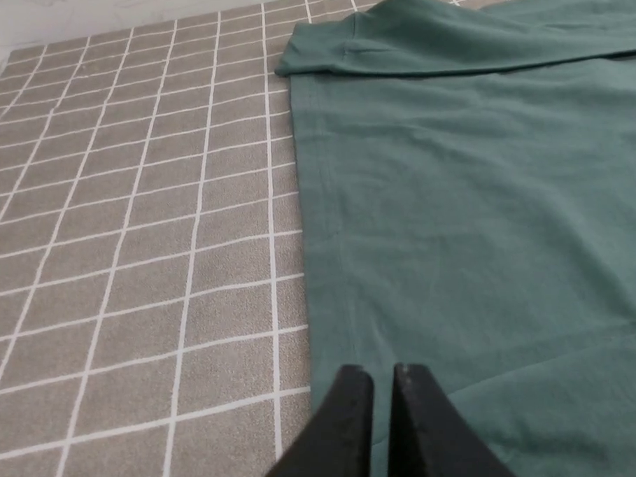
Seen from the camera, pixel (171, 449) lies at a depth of 27.6cm.
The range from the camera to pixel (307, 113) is 48.7cm.
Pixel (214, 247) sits 38.1cm from the camera.
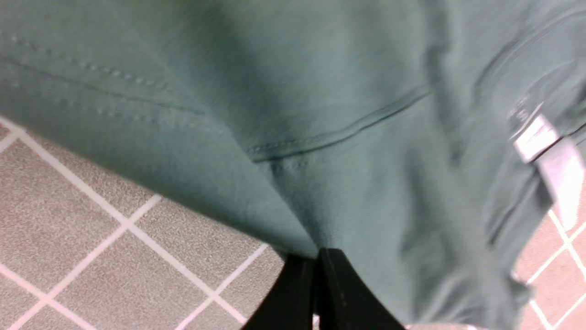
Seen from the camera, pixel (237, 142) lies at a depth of 17.2cm.
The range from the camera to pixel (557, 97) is 22.2cm.
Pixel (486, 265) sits 23.7cm from the camera.
